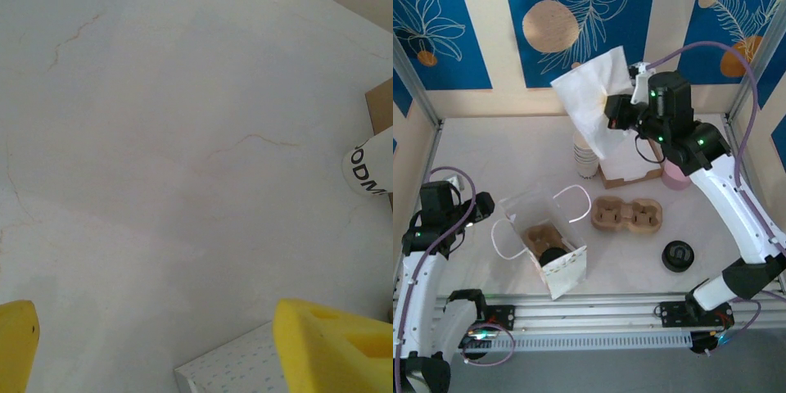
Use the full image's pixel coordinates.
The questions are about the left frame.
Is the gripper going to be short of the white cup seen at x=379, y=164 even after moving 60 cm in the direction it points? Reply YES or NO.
NO
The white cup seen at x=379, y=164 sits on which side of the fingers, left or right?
Right
